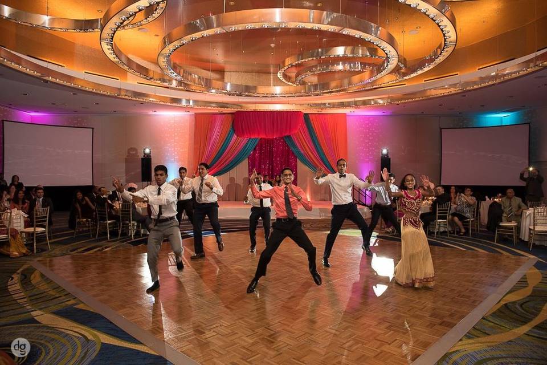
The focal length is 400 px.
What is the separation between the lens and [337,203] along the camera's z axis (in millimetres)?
5770

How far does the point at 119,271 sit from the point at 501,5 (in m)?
8.27

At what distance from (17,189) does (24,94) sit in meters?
2.70

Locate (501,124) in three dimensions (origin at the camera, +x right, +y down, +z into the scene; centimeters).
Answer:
(840, -213, 1455)

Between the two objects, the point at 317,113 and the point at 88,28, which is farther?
the point at 317,113

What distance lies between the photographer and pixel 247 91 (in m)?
9.68

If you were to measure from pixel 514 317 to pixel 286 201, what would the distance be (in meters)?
2.50

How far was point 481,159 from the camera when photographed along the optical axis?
44.5ft

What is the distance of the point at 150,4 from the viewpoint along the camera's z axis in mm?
4691

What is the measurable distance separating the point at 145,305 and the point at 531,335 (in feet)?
11.8

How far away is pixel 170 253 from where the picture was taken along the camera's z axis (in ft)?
21.8

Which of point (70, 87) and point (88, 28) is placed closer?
point (88, 28)

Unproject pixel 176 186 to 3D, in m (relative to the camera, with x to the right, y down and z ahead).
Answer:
(-1.38, 0.05, 5.64)

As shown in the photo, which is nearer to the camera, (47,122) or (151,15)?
(151,15)

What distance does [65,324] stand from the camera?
361 cm

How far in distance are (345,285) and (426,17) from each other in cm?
616

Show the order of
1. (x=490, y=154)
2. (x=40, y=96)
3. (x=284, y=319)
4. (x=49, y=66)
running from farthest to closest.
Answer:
(x=490, y=154), (x=40, y=96), (x=49, y=66), (x=284, y=319)

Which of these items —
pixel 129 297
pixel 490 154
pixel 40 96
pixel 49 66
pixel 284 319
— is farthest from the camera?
pixel 490 154

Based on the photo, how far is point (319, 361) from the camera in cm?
287

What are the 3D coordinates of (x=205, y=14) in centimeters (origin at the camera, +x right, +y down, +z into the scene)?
(-142, -349, 823)

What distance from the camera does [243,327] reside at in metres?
3.48

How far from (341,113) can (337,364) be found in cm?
1202

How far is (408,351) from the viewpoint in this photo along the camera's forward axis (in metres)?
3.02
